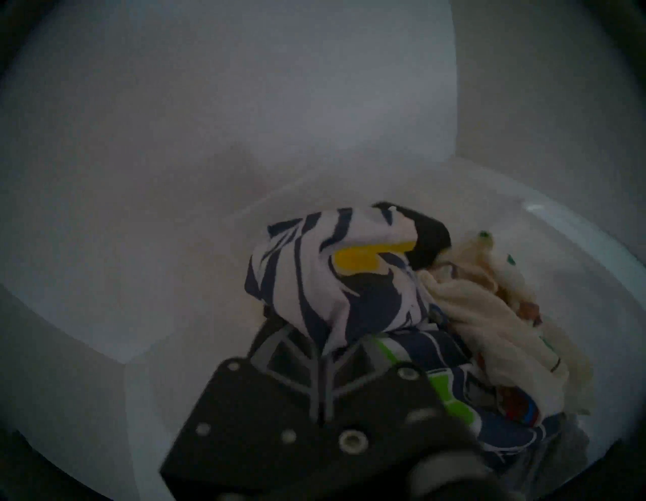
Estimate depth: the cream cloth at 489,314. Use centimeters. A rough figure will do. 18 centimeters
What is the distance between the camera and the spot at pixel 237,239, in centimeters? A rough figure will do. 46 centimeters
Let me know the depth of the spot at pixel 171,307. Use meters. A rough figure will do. 0.47 meters
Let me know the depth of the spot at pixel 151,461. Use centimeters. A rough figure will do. 32 centimeters
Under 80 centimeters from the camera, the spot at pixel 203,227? yes
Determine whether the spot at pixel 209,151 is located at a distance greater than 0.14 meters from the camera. yes
